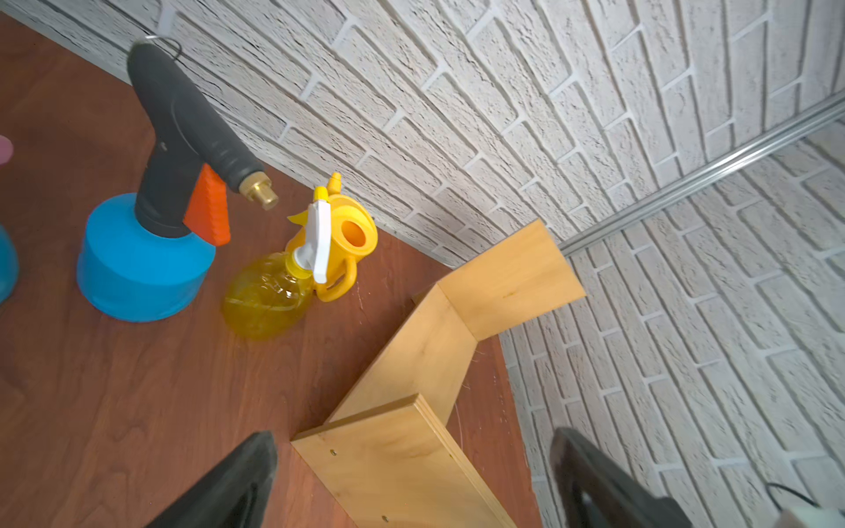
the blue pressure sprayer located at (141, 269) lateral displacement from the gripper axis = 23.0 cm to the left.
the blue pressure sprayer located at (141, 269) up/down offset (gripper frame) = 2.2 cm down.
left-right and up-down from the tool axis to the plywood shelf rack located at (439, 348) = 4.1 cm to the right; 26.2 cm down.
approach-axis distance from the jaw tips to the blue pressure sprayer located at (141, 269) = 16.1 cm.
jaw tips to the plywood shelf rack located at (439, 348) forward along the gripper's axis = 34.9 cm.
